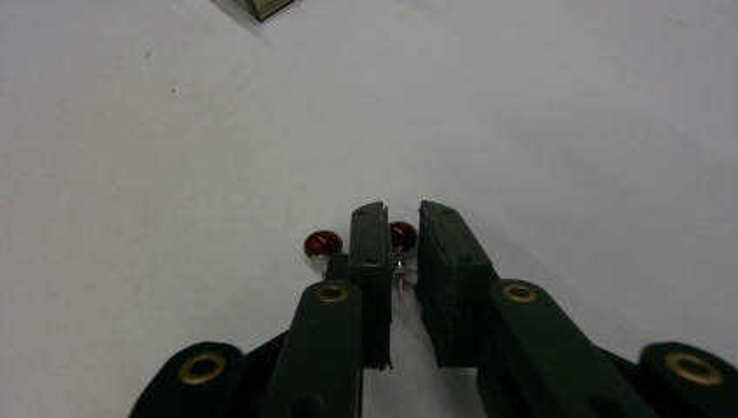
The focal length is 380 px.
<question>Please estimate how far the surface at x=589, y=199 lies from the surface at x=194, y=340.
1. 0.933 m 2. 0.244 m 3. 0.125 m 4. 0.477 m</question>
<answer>3. 0.125 m</answer>
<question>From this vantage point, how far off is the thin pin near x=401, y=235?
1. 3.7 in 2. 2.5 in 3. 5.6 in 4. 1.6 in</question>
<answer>1. 3.7 in</answer>
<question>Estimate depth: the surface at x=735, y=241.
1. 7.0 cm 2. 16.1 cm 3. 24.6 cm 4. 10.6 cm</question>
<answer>4. 10.6 cm</answer>
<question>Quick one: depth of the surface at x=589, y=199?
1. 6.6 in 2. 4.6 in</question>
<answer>2. 4.6 in</answer>
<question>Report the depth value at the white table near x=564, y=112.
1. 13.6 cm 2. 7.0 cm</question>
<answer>1. 13.6 cm</answer>
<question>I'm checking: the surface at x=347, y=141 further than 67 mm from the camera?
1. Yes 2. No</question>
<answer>1. Yes</answer>
